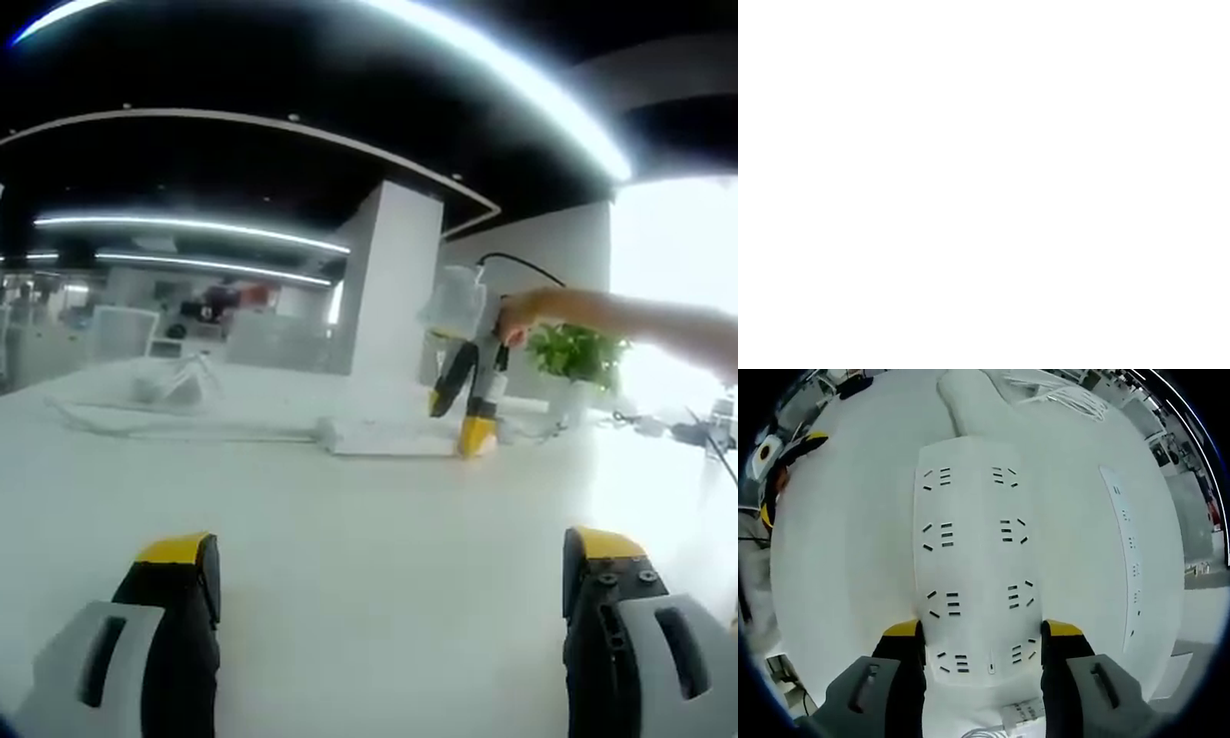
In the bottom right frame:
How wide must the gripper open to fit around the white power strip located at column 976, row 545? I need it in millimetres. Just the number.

90

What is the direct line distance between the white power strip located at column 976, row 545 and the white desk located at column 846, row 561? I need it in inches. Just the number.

5.1

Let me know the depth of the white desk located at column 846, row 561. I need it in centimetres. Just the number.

11.7

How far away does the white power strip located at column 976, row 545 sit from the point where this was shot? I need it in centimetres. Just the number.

11.0

